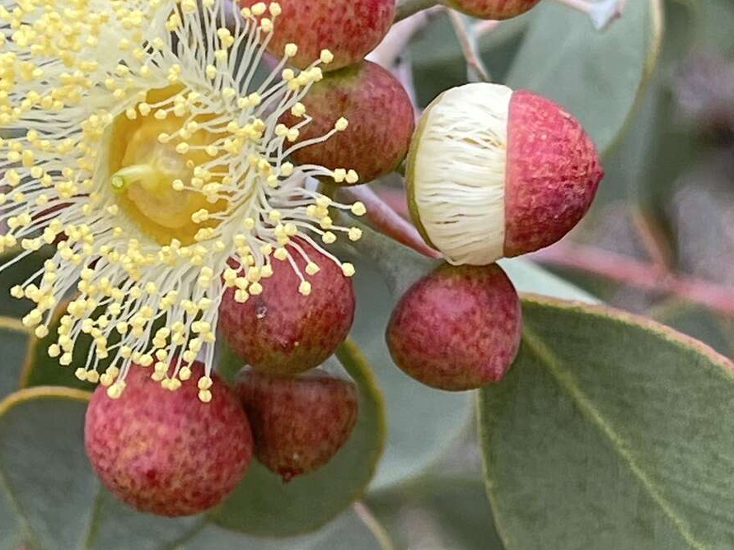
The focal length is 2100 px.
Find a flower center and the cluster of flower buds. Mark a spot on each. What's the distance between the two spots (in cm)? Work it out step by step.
Flower center: pixel (165, 169), depth ≈ 18.0 cm
Cluster of flower buds: pixel (362, 137), depth ≈ 16.8 cm
Offset in the image plane ≈ 1.7 cm
Depth offset = 18.0 − 16.8 = 1.2 cm
Total distance = √(offset in the image plane² + depth offset²) = √(1.7² + 1.2²) = 2.1 cm
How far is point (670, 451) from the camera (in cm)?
17.7
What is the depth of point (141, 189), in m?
0.18
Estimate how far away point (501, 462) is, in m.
0.19
